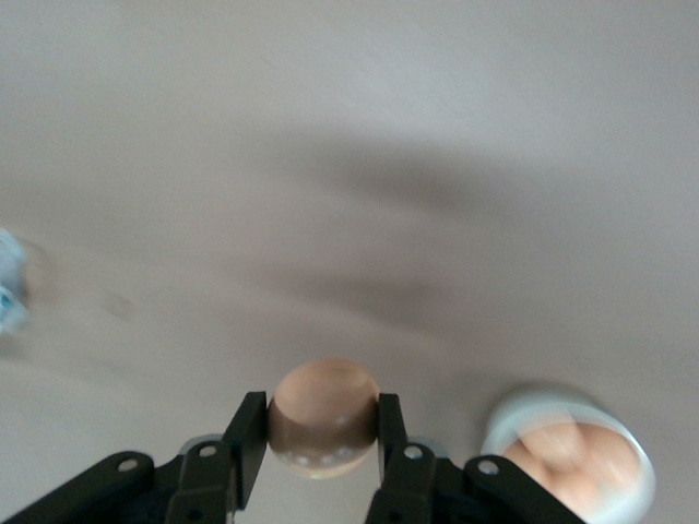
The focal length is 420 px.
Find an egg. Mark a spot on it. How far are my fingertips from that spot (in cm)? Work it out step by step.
Where the fingertips would meet: at (324, 417), depth ≈ 16.4 cm
Egg: at (321, 414), depth ≈ 14.5 cm
Ahead = object depth - fingertip depth = 14.5 - 16.4 = -1.9 cm
Right of the fingertips ≈ 0.0 cm
Down from the fingertips ≈ -0.8 cm
Straight-line distance = √(ahead² + right² + down²) = √((-1.9)² + 0.0² + (-0.8)²) = 2.1 cm
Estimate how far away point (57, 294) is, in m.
0.405
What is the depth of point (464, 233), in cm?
33.2
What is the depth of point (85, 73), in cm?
33.8
